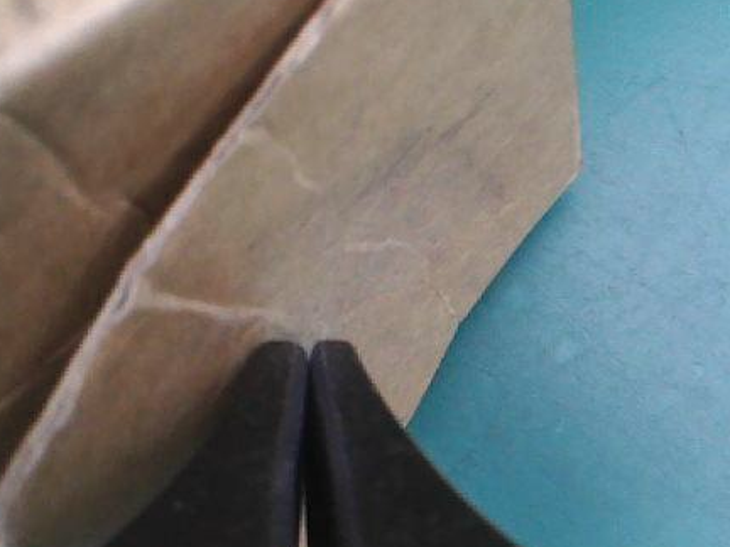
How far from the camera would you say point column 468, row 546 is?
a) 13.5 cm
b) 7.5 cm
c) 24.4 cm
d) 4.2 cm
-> b
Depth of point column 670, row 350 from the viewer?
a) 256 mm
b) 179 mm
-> a
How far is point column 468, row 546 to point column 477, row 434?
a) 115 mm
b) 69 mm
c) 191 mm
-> c
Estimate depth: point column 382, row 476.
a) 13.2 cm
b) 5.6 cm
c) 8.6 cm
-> c
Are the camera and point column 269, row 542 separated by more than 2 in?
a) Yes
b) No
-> a
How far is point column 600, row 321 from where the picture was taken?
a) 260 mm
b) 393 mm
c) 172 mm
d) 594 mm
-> a
